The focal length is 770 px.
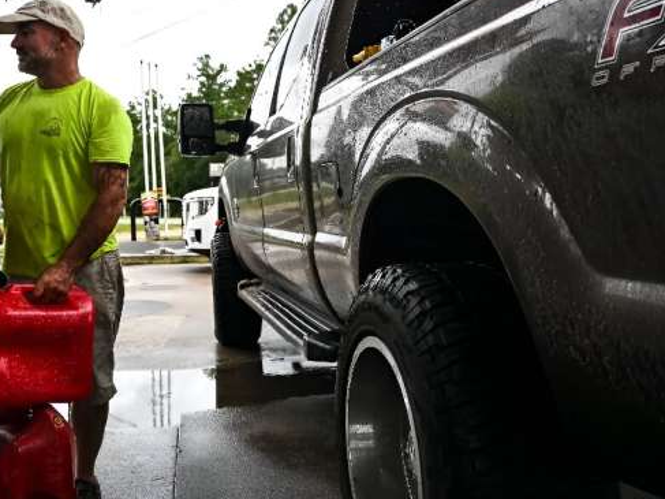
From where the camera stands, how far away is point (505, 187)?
1436 millimetres

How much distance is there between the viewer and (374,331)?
1.90m

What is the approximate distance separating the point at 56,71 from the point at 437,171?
158 cm

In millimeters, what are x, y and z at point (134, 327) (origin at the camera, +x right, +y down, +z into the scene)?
(-1755, 690, 6723)

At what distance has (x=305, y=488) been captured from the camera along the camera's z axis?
117 inches

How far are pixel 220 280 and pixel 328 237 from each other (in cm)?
293

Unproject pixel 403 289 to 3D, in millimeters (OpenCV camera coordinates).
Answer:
(164, 92, 1815)

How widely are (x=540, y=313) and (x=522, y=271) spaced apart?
0.08 meters

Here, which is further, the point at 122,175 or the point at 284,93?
the point at 284,93

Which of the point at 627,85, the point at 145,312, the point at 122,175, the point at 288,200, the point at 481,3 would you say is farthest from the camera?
the point at 145,312

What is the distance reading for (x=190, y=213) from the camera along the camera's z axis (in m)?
11.9

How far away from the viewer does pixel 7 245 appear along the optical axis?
9.06 feet

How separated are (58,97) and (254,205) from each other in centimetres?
159

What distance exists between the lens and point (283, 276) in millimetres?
3841

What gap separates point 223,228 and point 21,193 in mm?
2903

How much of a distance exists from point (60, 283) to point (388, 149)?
1076mm

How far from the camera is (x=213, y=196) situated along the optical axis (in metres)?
11.0

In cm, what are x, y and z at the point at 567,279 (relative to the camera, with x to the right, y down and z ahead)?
(38, 5, 129)

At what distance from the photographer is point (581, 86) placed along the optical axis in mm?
1232

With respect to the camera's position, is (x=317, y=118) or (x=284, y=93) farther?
(x=284, y=93)

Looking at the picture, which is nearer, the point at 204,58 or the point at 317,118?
the point at 317,118

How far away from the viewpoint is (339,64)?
3.04 meters

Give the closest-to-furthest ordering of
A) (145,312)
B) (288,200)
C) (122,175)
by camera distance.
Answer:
(122,175), (288,200), (145,312)
